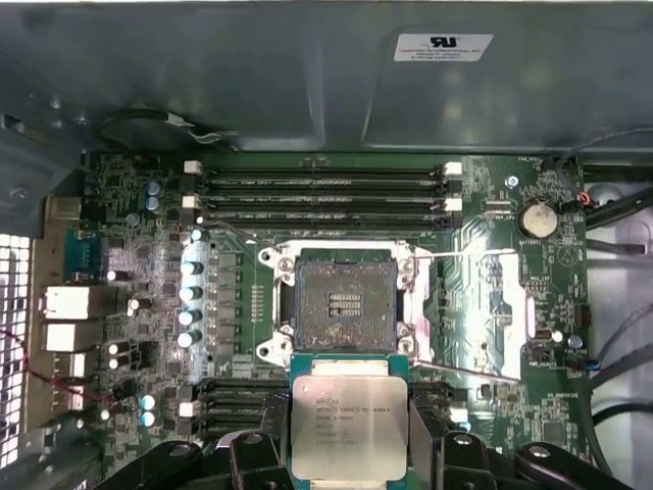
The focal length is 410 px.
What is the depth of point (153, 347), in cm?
23.8
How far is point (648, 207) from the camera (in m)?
0.257
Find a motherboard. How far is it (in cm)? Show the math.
Position in the image: (243, 262)
Endpoints: (107, 313), (587, 298)
Size in pixels = sqrt((587 - 107)**2 + (313 - 298)**2) = 480 px
Actual size ~ 28.4 cm
Distance = focal length * actual size / size in pixels = 410 * 28.4 / 480 = 24.3 cm
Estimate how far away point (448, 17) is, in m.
0.119
